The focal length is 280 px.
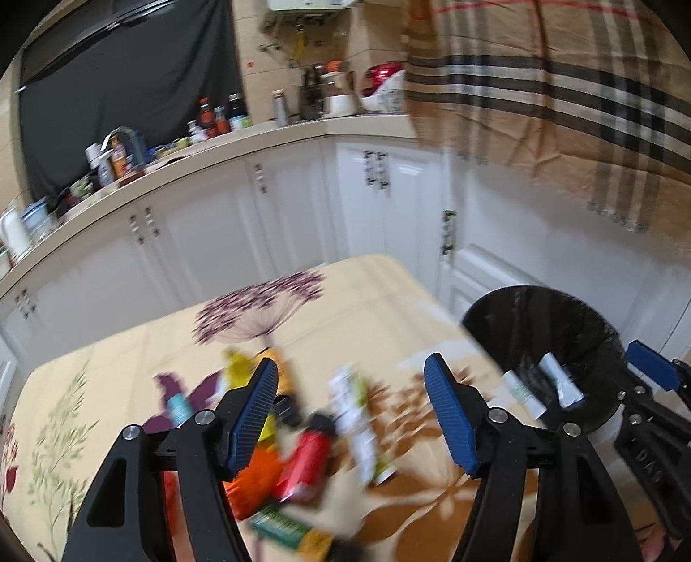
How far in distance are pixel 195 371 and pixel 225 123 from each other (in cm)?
151.2

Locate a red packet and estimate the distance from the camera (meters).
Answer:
[304, 463], 0.147 meters

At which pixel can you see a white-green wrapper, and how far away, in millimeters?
[358, 422], 173 millimeters

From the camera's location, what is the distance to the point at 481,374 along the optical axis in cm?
20.1

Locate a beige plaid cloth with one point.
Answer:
(571, 82)

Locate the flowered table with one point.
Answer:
(356,297)

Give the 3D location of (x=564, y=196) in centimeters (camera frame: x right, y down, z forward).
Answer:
(37.1, -15.0, 34.2)

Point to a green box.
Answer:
(280, 525)

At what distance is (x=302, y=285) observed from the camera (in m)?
0.343

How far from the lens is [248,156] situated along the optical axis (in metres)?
0.899

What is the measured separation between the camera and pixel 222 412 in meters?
0.077

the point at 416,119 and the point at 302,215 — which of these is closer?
the point at 416,119

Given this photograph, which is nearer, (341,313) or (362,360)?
(362,360)

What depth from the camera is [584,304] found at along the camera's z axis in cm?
32.6

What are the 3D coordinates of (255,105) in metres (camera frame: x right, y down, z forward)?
(-0.506, -0.982, 1.247)

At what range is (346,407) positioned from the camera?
0.182m

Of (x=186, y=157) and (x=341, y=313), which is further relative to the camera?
(x=186, y=157)

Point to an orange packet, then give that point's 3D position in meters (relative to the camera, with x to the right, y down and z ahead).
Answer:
(257, 481), at (-0.055, 0.121, 0.129)

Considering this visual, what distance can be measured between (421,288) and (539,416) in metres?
0.282

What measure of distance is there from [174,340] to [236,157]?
809 millimetres

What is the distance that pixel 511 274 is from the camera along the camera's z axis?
0.520 metres

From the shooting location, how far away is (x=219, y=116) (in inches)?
48.27

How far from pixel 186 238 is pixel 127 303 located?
1.302ft
